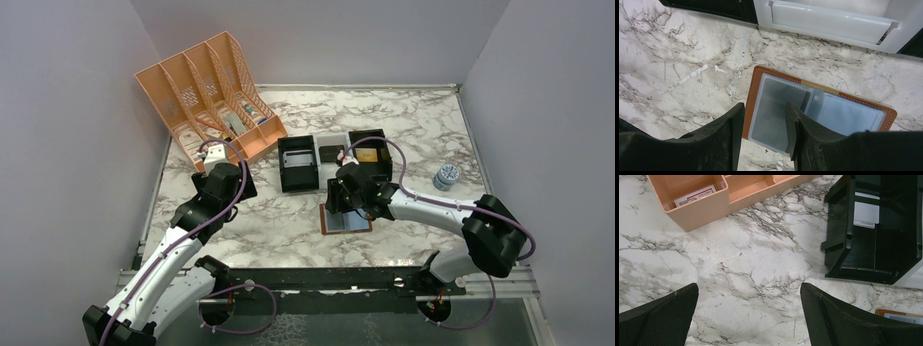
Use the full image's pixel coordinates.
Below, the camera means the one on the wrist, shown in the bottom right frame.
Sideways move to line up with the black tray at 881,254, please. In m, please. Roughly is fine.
right 0.23 meters
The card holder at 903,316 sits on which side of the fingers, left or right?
right
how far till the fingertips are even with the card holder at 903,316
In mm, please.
approximately 49 millimeters
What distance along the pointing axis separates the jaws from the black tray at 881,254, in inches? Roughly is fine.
approximately 5 inches
